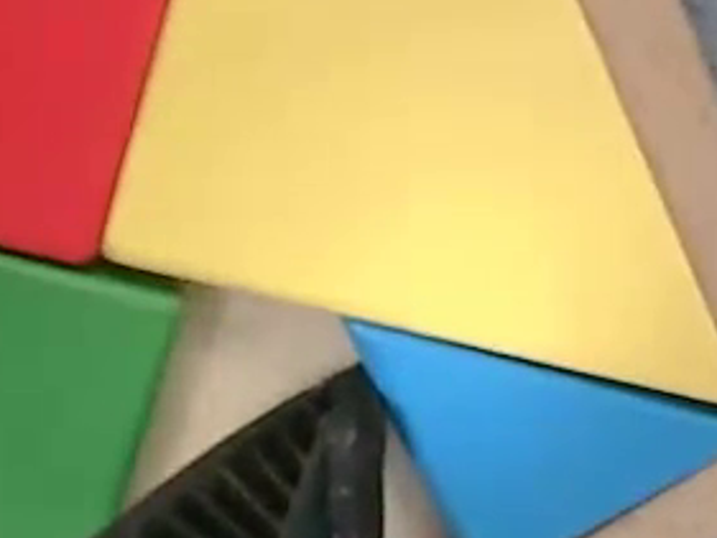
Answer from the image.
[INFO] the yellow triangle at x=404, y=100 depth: 12.0 cm.
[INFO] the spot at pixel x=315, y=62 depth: 11.7 cm.
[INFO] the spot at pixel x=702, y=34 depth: 12.1 cm.
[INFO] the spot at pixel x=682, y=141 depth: 12.4 cm.
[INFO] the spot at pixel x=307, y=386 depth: 13.2 cm.
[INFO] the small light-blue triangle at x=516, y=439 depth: 12.8 cm.
